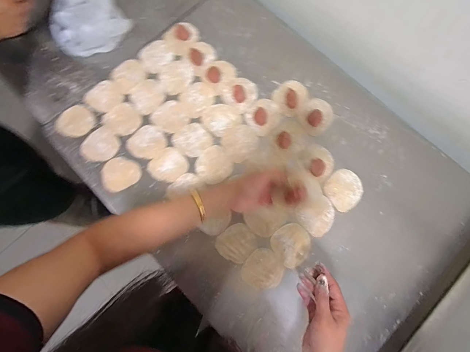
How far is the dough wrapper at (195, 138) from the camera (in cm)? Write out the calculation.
Opposite edges: (179, 150), (205, 129)
Physical size ≈ 7.5 cm
Size in pixels = √((205 - 179)² + (150 - 129)²) = 33 px
Focal length ≈ 260 px
Depth = focal length · physical size / size in pixels = 260 · 7.5 / 33 = 59.1 cm
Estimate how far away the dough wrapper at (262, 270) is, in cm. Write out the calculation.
Opposite edges: (273, 252), (249, 284)
Physical size ≈ 8.0 cm
Size in pixels = √((273 - 249)² + (284 - 252)²) = 40 px
Depth = focal length · physical size / size in pixels = 260 · 8.0 / 40 = 52.0 cm
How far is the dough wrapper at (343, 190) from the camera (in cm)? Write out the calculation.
Opposite edges: (332, 173), (356, 205)
Physical size ≈ 8.5 cm
Size in pixels = √((356 - 332)² + (205 - 173)²) = 40 px
Depth = focal length · physical size / size in pixels = 260 · 8.5 / 40 = 55.2 cm
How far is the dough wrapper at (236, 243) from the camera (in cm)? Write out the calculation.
Opposite edges: (222, 256), (249, 228)
Physical size ≈ 7.9 cm
Size in pixels = √((249 - 222)² + (256 - 228)²) = 39 px
Depth = focal length · physical size / size in pixels = 260 · 7.9 / 39 = 52.7 cm
